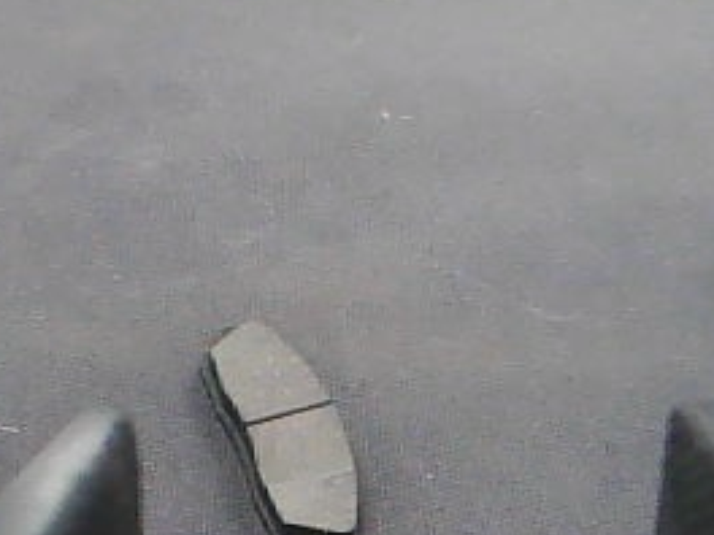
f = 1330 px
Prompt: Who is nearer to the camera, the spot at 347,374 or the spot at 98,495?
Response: spot at 98,495

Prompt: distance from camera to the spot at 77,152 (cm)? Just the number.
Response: 59.2

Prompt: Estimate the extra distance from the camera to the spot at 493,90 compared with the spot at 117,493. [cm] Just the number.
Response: 55.3

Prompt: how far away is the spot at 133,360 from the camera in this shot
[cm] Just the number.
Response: 49.5

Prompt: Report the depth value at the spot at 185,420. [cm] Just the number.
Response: 47.5

